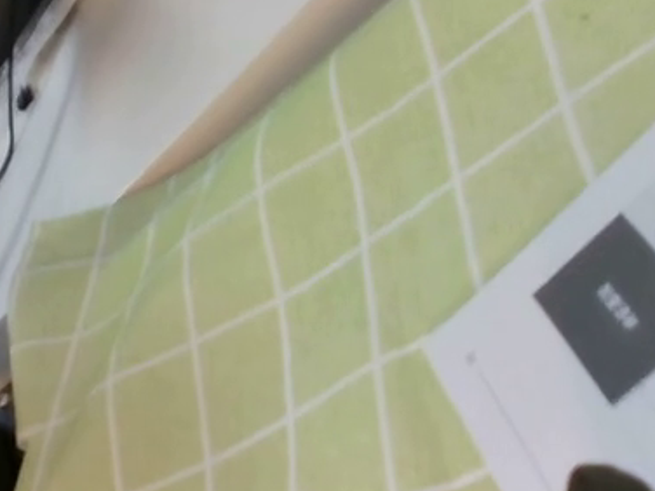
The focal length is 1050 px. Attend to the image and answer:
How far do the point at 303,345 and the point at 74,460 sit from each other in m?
0.109

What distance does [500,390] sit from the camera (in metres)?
0.259

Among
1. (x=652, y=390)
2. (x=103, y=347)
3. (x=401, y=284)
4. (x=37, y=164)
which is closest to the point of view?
(x=652, y=390)

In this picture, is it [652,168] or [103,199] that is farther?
[103,199]

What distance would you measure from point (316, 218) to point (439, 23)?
0.072 m

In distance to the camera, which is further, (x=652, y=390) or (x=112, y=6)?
(x=112, y=6)

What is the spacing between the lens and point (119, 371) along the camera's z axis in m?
0.377

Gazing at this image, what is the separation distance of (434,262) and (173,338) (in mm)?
113

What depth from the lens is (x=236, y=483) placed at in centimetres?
31.7

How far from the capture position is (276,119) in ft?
1.256

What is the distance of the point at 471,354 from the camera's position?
27.0 centimetres

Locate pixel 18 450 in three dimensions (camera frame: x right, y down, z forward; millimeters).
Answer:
(-123, 81, 413)

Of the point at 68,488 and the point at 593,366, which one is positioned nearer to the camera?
the point at 593,366

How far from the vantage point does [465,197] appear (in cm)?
29.5

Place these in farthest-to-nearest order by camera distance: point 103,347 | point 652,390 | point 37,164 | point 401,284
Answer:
point 37,164, point 103,347, point 401,284, point 652,390

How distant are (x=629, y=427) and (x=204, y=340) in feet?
0.537

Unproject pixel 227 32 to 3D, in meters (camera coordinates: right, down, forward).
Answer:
(-0.044, -0.094, 0.463)

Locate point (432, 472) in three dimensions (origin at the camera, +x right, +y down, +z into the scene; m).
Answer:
(0.026, 0.056, 0.264)

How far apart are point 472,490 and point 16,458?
224 mm

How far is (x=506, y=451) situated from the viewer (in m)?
0.250

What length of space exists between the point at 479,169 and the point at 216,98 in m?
0.181

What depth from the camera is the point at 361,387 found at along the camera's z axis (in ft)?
0.966

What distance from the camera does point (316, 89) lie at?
370 millimetres
